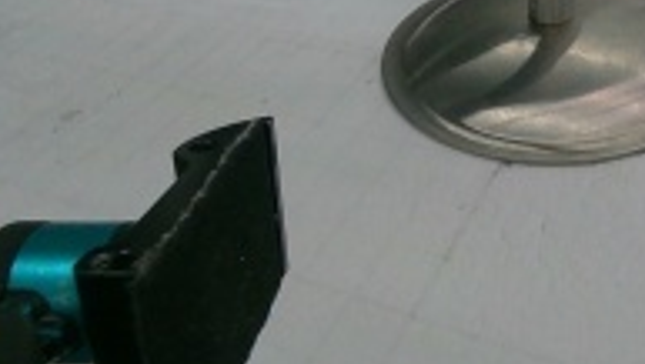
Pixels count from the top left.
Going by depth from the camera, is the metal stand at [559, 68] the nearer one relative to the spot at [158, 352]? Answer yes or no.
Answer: No.
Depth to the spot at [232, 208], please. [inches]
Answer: Approx. 4 in.
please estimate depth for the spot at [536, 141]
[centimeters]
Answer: Approx. 26 cm.
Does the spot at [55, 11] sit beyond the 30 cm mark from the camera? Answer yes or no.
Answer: Yes.
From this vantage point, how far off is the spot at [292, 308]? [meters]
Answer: Approx. 0.23 m.
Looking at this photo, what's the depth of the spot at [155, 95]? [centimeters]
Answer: Approx. 33 cm.
